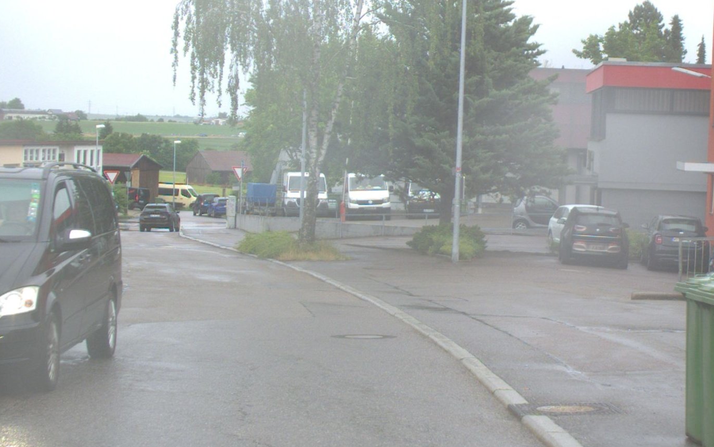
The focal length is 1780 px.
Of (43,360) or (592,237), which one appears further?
(592,237)

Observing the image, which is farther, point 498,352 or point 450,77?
point 450,77

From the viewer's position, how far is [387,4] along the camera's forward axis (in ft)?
157

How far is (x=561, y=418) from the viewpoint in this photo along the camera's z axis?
503 inches

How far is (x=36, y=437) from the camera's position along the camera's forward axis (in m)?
11.9

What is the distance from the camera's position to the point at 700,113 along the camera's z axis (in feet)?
214

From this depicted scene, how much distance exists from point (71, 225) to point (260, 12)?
3597 cm

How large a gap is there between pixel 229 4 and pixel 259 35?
4.01 m

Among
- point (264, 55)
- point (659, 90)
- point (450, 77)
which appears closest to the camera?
point (264, 55)

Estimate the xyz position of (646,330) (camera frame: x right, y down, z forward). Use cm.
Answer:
(352, 129, 2161)

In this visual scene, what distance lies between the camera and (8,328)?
1434 centimetres

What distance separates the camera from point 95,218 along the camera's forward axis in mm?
14683

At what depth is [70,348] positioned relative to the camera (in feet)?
48.2

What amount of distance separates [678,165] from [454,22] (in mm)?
18997

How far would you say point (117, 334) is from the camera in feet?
59.2

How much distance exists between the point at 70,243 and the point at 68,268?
0.21 metres

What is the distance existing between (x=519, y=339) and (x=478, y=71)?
25968 mm

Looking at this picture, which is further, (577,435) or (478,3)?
(478,3)

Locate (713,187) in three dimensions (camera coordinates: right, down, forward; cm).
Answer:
(1311, -131, 6531)

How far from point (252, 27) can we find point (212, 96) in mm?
2245

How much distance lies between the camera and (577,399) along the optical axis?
1433 cm

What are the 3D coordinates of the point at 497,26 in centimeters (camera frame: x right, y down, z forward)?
(386, -537, 4881)

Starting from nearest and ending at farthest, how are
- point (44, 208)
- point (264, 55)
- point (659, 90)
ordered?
point (44, 208), point (264, 55), point (659, 90)
